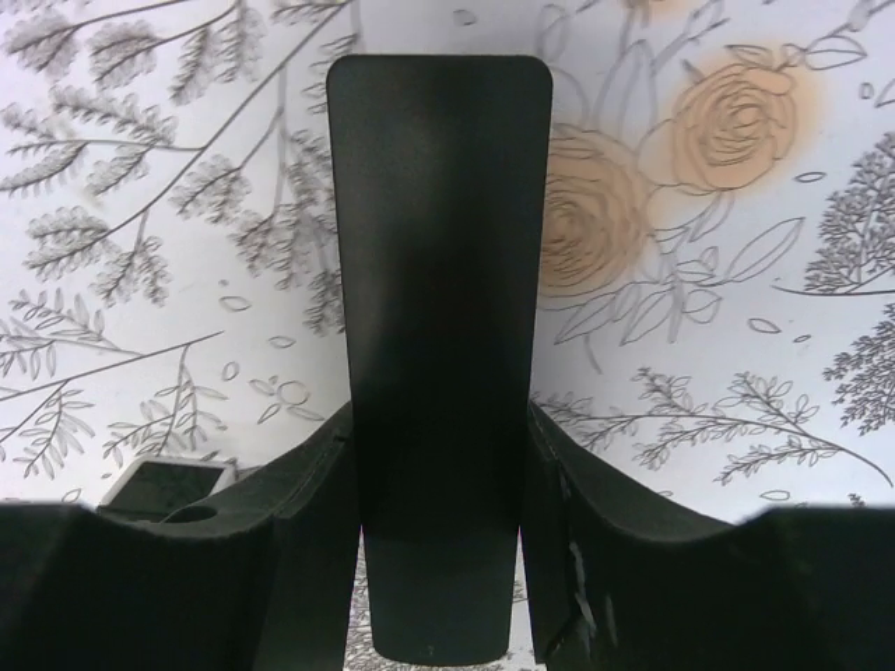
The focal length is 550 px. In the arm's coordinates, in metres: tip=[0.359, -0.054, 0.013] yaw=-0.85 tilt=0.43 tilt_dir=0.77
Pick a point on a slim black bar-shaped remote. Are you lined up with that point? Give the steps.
Slim black bar-shaped remote: at (439, 136)
Where the gripper would land: (442, 412)
Error right in the image ≈ 0.001 m
Error up in the image ≈ 0.072 m
Image right, in the arm's axes = (cos(yaw), sin(yaw)) = (cos(-0.85), sin(-0.85)) = (0.660, -0.751)
Image up, in the arm's axes = (-sin(yaw), cos(yaw)) = (0.751, 0.660)
Move = error right × image right + error up × image up = 0.001 × (0.660, -0.751) + 0.072 × (0.751, 0.660) = (0.055, 0.047) m
Goal = tip + move = (0.359, -0.054) + (0.055, 0.047) = (0.414, -0.007) m
Distance to move = √(0.055² + 0.047²) = 0.072 m
Lined up (within 0.02 m)? 0.072 ≥ 0.02, so no
